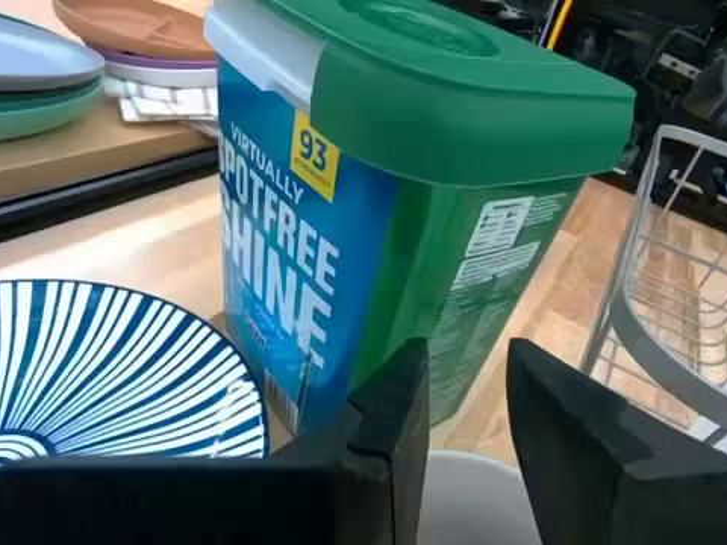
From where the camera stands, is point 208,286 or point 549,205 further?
point 208,286

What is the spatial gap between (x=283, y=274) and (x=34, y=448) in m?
0.13

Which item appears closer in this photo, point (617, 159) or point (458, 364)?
point (617, 159)

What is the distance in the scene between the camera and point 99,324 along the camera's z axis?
10.84 inches

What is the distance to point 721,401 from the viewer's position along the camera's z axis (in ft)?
0.41

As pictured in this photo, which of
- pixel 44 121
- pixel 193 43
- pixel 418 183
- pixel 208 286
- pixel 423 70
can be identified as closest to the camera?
pixel 423 70

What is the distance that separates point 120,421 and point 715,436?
24.4 cm

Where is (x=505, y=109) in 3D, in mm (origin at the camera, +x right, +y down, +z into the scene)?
(41, -47, 139)

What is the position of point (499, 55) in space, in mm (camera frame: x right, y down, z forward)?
(53, -85, 189)

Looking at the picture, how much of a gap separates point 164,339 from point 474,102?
0.696ft

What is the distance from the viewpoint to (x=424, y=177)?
0.14 metres

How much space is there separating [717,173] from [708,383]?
64.7 centimetres

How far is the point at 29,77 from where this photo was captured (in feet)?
1.31

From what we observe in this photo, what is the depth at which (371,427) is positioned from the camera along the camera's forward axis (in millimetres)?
65

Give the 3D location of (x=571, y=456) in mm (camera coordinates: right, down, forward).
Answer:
(29, 26, 66)

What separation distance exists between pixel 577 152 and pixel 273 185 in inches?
4.64

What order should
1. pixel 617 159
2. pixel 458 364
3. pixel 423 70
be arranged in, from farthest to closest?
pixel 458 364
pixel 617 159
pixel 423 70

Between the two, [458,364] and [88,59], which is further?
[88,59]

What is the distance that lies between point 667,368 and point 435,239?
83 millimetres

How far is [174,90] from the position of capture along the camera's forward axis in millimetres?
568

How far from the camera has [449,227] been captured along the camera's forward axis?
0.17 metres

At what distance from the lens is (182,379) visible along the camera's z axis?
0.26 metres

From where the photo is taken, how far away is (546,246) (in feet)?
0.72
